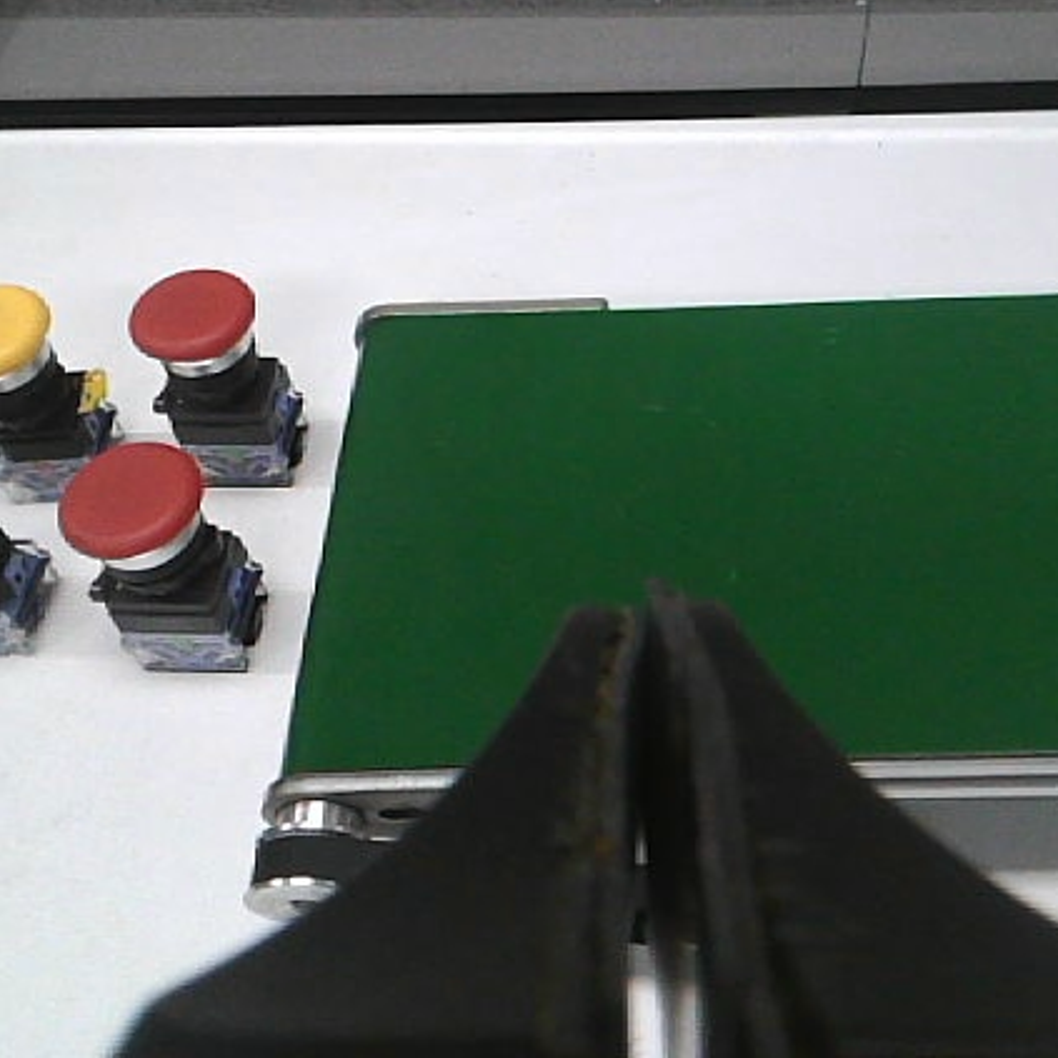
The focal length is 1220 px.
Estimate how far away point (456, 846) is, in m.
0.074
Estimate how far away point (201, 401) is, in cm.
40.1
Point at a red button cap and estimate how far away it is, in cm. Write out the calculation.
Pixel: (193, 318)
Edges: (131, 316), (253, 316)
Apparent size = 253 - 131 = 122 px
True size: about 3.7 cm
Distance = focal length * true size / apparent size = 1220 * 3.7 / 122 = 37.0 cm
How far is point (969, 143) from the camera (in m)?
0.539
